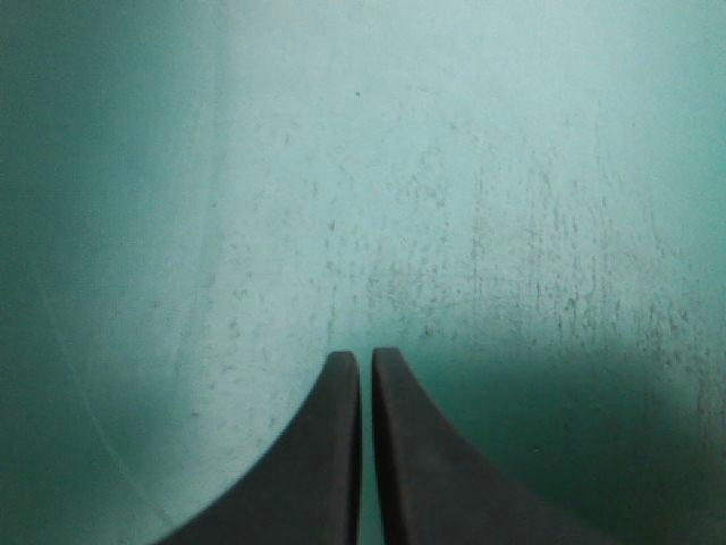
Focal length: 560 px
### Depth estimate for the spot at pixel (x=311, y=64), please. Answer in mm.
315 mm

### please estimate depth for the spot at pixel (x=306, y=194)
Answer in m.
0.295 m

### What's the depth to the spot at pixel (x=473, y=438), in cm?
30.2 cm

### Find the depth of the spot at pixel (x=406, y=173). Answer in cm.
32.7 cm

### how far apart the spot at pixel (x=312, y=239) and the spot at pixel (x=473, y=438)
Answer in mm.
138 mm

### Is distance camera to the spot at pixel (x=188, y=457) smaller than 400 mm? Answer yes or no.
Yes

